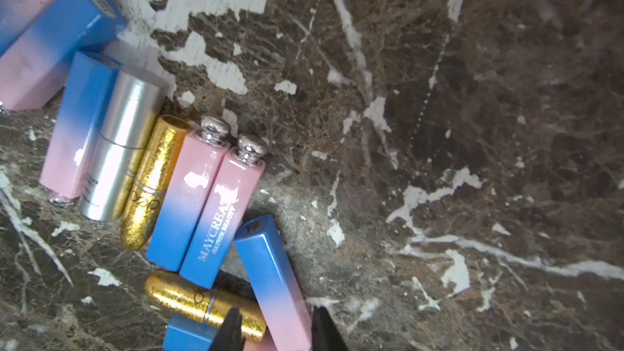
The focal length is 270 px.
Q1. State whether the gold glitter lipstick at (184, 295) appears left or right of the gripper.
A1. Left

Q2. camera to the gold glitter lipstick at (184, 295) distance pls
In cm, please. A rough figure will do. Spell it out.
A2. Fifteen centimetres

